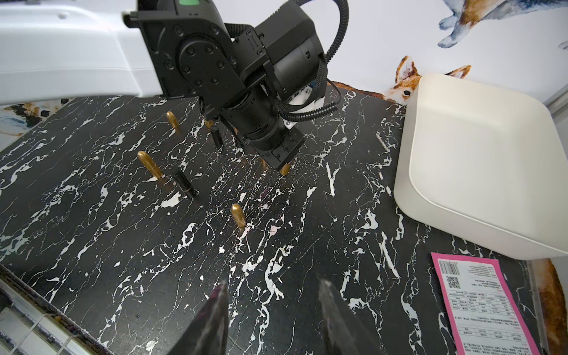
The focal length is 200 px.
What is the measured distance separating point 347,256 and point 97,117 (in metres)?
0.692

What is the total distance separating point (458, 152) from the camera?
456 millimetres

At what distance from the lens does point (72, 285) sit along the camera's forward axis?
1.095 ft

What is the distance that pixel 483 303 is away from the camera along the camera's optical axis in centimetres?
31.1

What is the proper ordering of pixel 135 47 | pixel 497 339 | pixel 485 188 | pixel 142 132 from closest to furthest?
pixel 135 47
pixel 497 339
pixel 485 188
pixel 142 132

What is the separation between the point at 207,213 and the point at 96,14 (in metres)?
0.309

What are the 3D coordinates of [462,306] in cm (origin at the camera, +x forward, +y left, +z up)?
(30.9, -29.2, -18.5)

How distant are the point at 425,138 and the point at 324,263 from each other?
0.383 m

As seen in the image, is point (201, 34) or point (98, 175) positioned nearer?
point (201, 34)

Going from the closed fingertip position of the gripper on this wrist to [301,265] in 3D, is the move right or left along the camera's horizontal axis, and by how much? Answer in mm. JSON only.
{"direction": "right", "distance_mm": 43}

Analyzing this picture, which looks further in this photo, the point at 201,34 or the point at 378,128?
the point at 378,128

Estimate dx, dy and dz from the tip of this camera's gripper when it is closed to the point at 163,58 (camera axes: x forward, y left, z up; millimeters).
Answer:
(50, 83, 133)

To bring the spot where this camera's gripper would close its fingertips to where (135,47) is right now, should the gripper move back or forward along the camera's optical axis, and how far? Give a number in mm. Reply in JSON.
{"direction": "forward", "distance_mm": 41}

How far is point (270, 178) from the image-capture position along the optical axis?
43.4cm

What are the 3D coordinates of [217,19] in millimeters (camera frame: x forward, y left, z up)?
(154, 45, 116)

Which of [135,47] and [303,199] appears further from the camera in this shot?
[303,199]

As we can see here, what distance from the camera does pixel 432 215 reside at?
341mm

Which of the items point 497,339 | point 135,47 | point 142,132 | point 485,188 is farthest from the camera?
point 142,132

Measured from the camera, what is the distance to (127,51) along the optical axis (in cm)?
13.5

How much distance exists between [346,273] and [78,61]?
39.5 centimetres

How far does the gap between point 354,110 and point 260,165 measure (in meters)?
0.298

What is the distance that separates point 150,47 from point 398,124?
0.547m

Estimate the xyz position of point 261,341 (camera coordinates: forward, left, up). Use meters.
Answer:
(0.294, 0.020, -0.223)

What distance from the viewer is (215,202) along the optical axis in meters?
0.408

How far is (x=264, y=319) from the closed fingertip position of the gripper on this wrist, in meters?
0.261

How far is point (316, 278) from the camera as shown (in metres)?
0.334

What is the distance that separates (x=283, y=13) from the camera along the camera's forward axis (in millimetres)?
192
